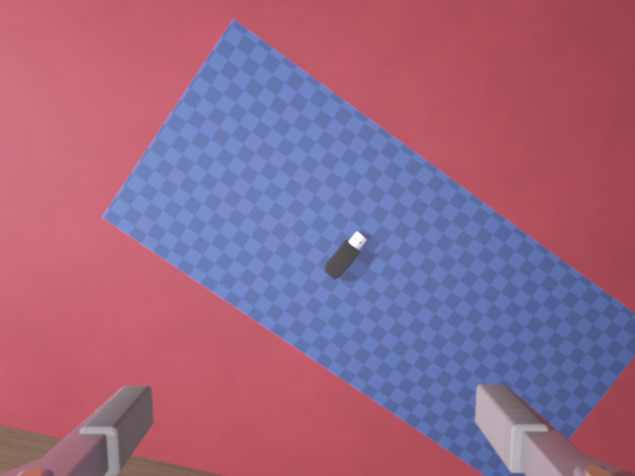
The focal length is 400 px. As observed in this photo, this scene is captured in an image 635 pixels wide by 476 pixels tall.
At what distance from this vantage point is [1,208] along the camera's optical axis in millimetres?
356

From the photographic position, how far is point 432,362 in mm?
377

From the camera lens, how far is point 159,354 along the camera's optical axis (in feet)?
1.218

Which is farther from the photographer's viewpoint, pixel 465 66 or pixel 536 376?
pixel 536 376

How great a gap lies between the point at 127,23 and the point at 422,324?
372mm

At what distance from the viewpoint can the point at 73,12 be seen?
1.122 feet

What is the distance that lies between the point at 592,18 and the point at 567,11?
0.078ft

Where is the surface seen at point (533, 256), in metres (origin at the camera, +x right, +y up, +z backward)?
(0.198, -0.017, -0.369)

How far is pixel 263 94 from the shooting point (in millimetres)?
351

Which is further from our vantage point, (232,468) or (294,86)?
(232,468)

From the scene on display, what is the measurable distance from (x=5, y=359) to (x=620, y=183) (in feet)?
1.919

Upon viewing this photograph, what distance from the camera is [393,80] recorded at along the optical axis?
353 millimetres

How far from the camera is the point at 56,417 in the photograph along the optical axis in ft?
1.230

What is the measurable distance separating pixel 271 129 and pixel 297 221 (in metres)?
0.084

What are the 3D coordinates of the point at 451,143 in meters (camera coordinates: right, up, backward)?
(0.120, 0.085, -0.359)

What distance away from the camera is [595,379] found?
1.251 feet
